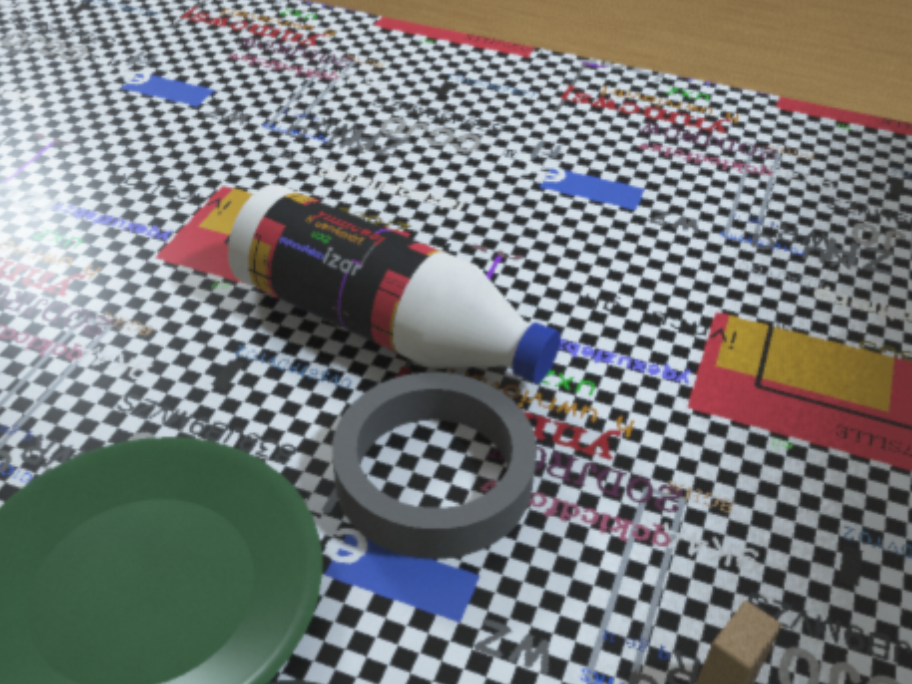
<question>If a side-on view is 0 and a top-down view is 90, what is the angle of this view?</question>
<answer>Approx. 44°.</answer>
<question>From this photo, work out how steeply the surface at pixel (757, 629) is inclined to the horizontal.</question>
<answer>Approx. 0°.</answer>
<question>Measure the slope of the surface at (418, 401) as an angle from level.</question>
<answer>Approx. 89°.</answer>
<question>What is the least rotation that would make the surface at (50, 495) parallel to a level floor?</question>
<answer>Approx. 20°.</answer>
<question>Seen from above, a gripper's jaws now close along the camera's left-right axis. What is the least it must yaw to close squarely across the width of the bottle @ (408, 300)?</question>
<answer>Approx. 60°.</answer>
